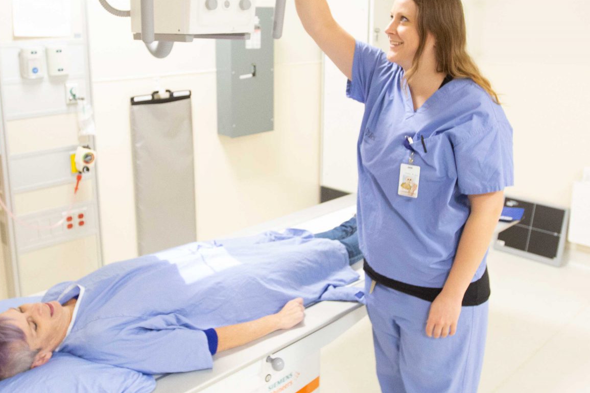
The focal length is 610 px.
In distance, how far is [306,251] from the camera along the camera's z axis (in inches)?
79.5

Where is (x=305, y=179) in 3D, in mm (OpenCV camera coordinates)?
(60, -123, 4051)

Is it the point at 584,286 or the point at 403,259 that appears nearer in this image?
the point at 403,259

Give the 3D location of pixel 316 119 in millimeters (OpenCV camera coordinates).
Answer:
(139, -528, 4028)

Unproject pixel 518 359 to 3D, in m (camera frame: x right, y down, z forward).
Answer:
(0.96, 0.69, 2.78)

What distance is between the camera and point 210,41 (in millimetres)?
3312

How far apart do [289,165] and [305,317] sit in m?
2.19

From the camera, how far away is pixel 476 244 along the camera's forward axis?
5.01 feet

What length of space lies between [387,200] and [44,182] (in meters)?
1.65

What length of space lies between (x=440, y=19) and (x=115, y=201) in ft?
6.45

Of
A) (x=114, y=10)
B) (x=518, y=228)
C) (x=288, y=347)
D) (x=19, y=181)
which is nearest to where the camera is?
(x=114, y=10)

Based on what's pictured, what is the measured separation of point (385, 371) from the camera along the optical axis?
184 cm

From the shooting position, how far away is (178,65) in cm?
307

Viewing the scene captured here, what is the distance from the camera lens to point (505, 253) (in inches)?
155

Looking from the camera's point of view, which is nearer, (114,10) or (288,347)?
(114,10)

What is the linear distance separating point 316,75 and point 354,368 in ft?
6.49

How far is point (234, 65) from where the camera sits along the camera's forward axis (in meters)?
3.21

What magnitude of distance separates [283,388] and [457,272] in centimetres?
60

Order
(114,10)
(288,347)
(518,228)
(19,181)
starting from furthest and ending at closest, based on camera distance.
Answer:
(518,228) > (19,181) > (288,347) > (114,10)

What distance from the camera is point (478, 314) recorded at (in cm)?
168

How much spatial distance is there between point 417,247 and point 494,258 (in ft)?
8.20

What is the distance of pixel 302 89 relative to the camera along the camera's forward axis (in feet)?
12.6

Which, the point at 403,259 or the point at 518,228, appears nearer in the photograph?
the point at 403,259
